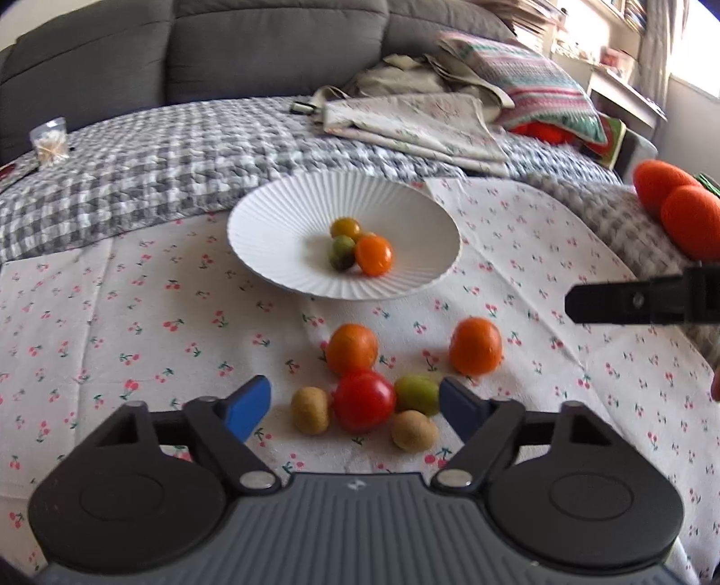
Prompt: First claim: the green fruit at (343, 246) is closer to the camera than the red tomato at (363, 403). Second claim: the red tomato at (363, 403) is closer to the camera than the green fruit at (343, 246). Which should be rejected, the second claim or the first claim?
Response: the first claim

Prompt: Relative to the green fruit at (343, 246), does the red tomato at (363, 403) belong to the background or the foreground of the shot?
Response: the foreground

